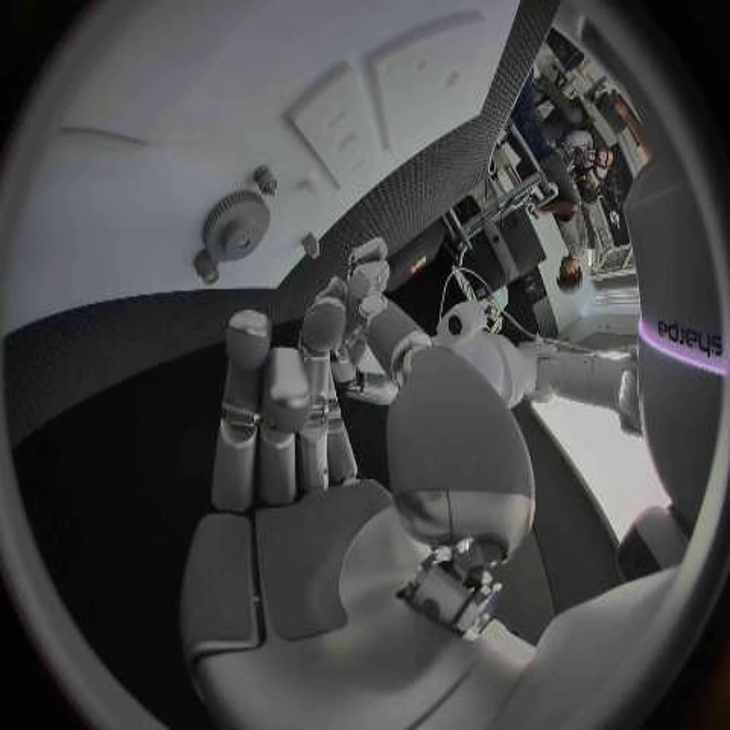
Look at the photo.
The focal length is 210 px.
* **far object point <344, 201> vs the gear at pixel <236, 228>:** point <344, 201>
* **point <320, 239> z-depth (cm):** 28.5
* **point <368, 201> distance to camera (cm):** 27.1
